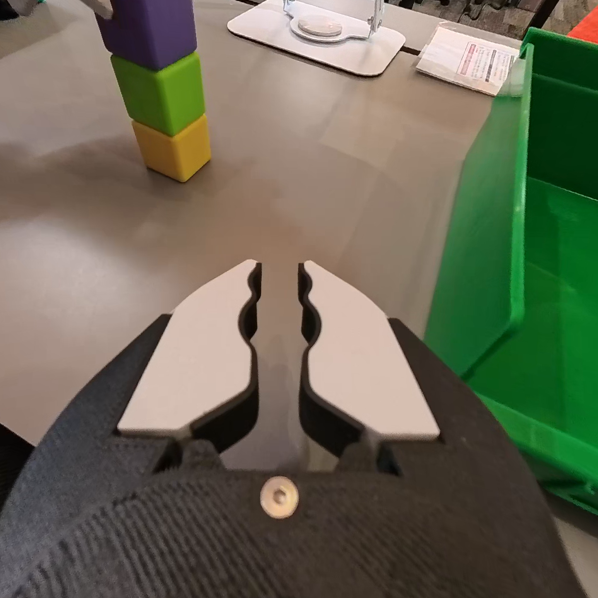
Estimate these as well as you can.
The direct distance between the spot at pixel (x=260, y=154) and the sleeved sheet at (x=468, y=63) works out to 37 cm.
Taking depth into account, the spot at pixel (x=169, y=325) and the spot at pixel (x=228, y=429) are 4 cm apart.
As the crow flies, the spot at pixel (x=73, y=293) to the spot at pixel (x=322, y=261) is 17 cm.
